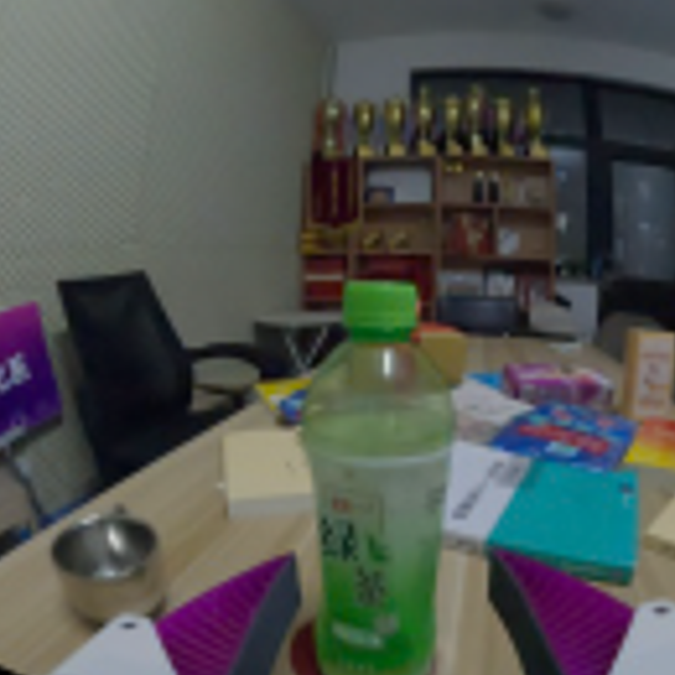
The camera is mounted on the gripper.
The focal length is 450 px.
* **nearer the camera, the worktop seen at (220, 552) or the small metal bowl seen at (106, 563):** The small metal bowl
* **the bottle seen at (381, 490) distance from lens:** 0.15 m
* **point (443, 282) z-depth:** 3.10 m
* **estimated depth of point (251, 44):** 2.32 m
